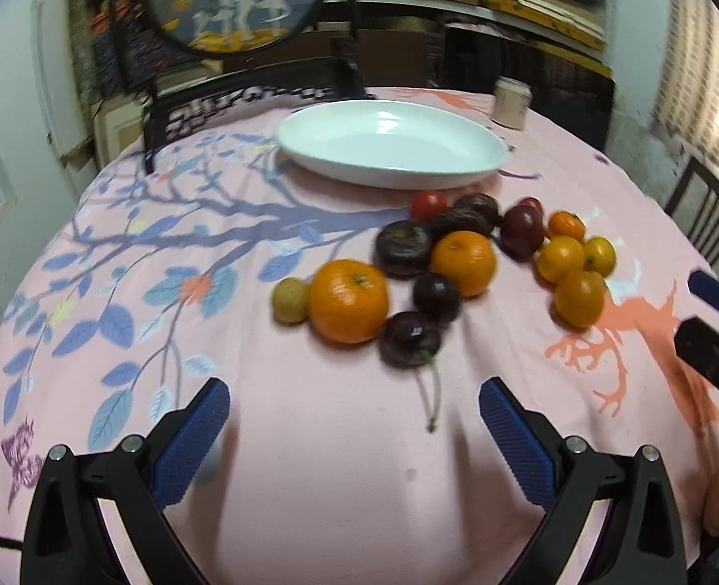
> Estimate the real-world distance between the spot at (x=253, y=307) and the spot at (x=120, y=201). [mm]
282
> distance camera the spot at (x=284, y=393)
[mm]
145
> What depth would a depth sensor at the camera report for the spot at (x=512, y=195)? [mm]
281
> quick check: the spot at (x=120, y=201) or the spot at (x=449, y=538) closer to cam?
spot at (x=449, y=538)
